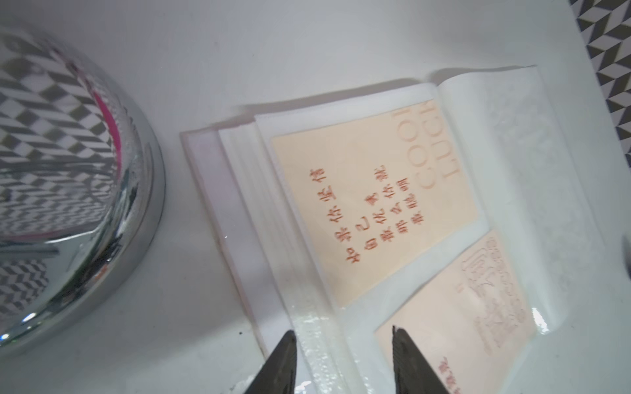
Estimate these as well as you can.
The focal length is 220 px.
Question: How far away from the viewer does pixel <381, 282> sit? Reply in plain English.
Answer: Estimated at 16.9 centimeters.

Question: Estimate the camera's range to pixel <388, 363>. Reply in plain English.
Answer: The depth is 16.3 centimeters.

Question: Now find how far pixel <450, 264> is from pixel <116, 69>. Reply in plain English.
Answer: It comes to 27.5 centimeters.

